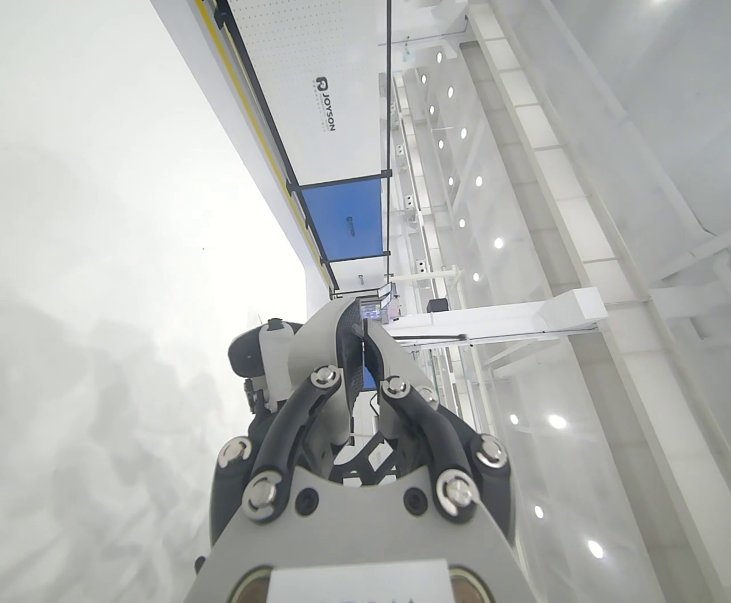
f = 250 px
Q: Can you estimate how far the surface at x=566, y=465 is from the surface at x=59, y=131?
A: It comes to 14.8 feet.
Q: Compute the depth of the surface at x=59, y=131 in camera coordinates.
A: I'd say 0.6 feet.
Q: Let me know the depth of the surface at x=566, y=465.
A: Its depth is about 10.1 feet.
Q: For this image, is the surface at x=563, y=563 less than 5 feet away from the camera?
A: No.
